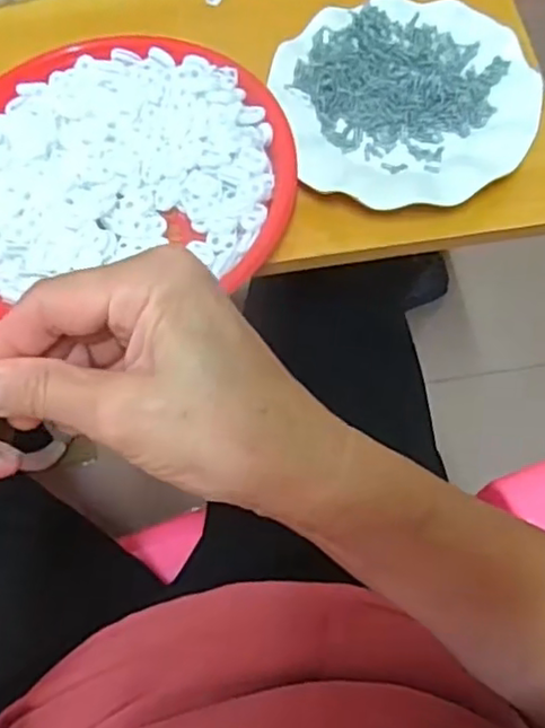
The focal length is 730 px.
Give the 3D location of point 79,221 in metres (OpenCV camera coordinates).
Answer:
(-0.121, -0.090, 0.462)

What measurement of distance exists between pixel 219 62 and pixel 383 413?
0.360m

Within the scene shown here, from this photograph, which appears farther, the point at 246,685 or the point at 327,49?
the point at 327,49

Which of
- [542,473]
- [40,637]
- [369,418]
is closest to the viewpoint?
[542,473]

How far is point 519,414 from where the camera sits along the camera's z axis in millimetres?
934

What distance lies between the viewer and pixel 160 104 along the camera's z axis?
484 millimetres

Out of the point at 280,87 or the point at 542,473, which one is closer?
the point at 542,473

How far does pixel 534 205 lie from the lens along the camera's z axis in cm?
48.0

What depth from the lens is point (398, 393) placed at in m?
0.714

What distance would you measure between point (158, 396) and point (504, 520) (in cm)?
14.1

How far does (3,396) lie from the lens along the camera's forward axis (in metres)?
0.237

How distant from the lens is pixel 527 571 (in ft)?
0.897

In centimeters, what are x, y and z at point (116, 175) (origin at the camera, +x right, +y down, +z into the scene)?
(-10.0, -12.1, 47.2)

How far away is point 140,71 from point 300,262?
6.80 inches

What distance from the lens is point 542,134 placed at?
491 mm

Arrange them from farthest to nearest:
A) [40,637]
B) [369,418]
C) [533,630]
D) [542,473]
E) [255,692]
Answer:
1. [369,418]
2. [40,637]
3. [542,473]
4. [255,692]
5. [533,630]

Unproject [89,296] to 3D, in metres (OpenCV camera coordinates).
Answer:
(-0.057, -0.021, 0.229)

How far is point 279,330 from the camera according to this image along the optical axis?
689mm

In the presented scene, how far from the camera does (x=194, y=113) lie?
0.483m

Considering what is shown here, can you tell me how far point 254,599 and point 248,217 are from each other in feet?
0.754

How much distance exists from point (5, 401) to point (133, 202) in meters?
0.260

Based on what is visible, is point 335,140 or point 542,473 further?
point 335,140

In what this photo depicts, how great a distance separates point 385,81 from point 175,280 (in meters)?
0.350
